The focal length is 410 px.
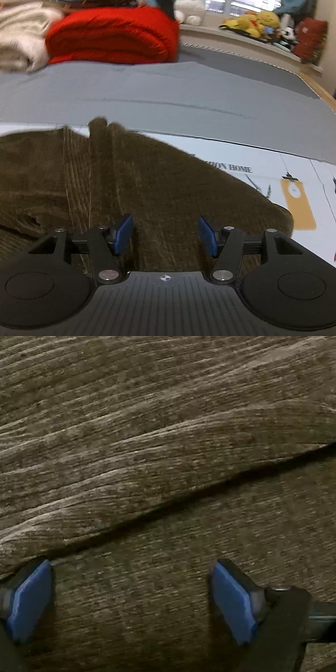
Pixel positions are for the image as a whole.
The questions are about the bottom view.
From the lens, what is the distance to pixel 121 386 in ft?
0.65

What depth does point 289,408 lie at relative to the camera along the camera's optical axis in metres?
0.18

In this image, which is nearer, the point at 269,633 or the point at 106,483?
the point at 269,633

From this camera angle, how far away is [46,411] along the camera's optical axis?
7.42 inches

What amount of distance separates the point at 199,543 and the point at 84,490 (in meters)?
0.06

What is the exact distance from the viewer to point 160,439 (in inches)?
6.35

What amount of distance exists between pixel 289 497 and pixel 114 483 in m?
0.09

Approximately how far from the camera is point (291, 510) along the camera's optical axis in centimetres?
19.2

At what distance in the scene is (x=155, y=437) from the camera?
16.1cm

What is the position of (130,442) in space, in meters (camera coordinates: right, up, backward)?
(-0.015, 0.025, -0.162)

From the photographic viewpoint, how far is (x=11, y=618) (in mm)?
93

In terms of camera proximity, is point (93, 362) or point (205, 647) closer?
point (205, 647)

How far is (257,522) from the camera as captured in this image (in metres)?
0.19

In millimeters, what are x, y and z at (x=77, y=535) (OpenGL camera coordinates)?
(-33, -12, -148)

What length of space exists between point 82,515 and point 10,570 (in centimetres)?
3.4

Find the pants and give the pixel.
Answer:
[173,389]

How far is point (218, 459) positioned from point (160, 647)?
81 mm

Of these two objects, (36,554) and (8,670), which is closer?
(8,670)
